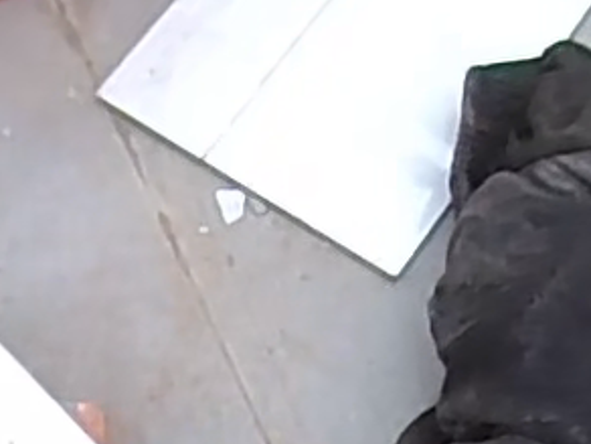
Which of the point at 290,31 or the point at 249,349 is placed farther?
the point at 290,31

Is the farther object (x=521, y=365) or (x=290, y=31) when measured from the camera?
(x=290, y=31)

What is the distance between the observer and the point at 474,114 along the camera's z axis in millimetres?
574

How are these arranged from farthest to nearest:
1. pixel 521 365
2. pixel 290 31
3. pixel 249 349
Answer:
pixel 290 31, pixel 249 349, pixel 521 365

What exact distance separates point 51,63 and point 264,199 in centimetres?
13.5

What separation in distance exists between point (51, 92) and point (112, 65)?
3.3 centimetres

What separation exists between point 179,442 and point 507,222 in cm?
17.5

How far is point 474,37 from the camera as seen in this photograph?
643mm

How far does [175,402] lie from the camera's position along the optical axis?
565mm

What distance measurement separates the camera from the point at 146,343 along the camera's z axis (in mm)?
579

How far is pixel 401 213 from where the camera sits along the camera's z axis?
0.60 meters

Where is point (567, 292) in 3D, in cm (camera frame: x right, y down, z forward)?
(10.4, 2.7, 48.2)

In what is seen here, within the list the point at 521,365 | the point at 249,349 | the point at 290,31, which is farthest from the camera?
the point at 290,31

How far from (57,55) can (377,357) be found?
230 millimetres

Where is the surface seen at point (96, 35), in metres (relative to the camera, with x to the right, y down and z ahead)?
(-0.103, -0.096, 0.650)

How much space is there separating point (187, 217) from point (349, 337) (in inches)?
3.93

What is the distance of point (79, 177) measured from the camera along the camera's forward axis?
0.61m

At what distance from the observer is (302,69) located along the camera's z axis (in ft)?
2.10

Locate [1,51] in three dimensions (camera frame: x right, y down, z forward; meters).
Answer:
(-0.152, -0.087, 0.648)

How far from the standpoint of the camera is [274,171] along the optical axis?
616 millimetres

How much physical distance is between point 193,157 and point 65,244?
0.07m

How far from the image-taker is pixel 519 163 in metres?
0.55
